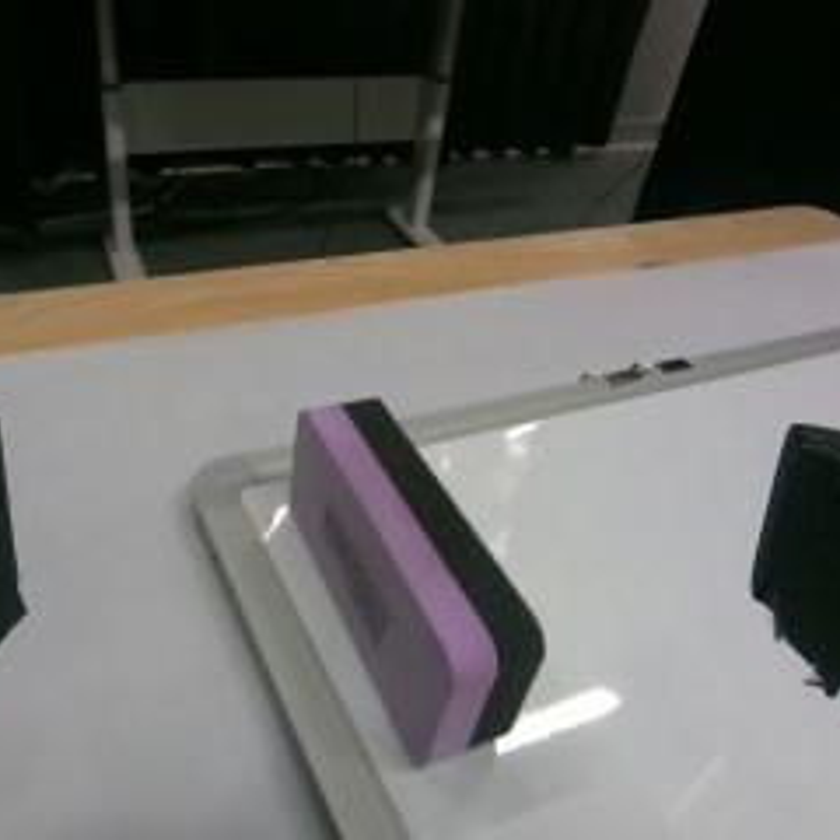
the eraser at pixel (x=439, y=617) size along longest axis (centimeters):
10.7
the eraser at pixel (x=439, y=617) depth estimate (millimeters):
188
